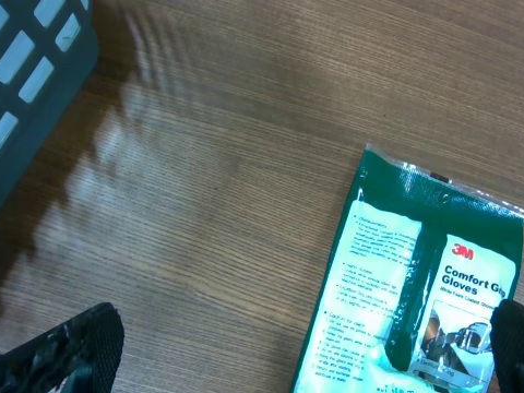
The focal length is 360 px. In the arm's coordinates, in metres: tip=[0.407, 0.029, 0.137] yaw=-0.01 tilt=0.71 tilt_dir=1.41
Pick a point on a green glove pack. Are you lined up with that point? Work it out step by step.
Green glove pack: at (424, 266)
Where the gripper would land if it went straight down: (278, 299)
Gap right in the picture ≈ 0.098 m
Gap up in the picture ≈ 0.022 m
Picture right, in the arm's axes = (cos(yaw), sin(yaw)) = (cos(-0.01), sin(-0.01)) = (1.000, -0.010)
Picture up, in the arm's axes = (-sin(yaw), cos(yaw)) = (0.010, 1.000)
Move = gap right × picture right + gap up × picture up = 0.098 × (1.000, -0.010) + 0.022 × (0.010, 1.000) = (0.098, 0.021) m
Target = tip + move = (0.407, 0.029) + (0.098, 0.021) = (0.505, 0.050) m
Distance to move = √(0.098² + 0.021²) = 0.100 m
Lined up (within 0.02 m)? 0.100 ≥ 0.02, so no
